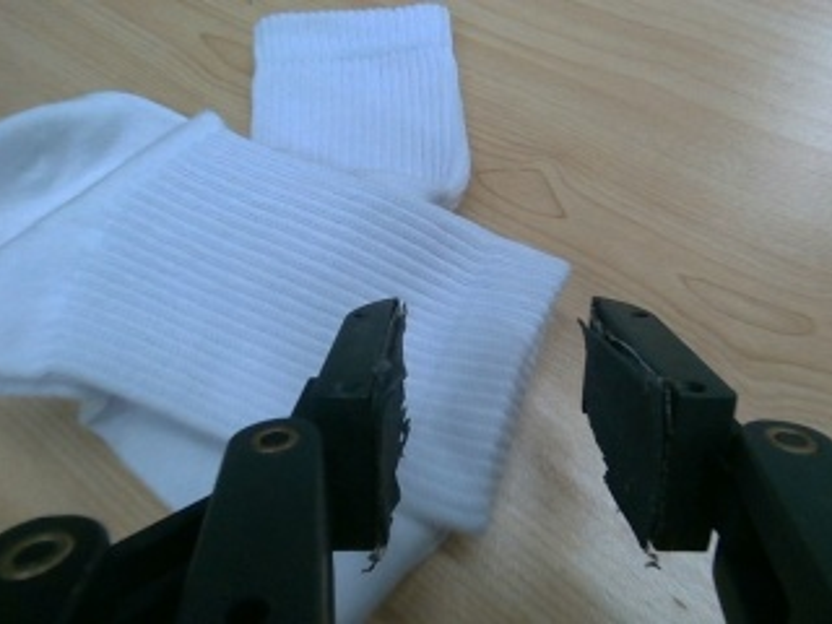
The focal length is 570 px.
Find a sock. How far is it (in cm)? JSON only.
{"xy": [357, 100], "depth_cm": 19.0}
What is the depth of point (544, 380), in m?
0.149
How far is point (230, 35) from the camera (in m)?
0.213
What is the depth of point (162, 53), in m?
0.211
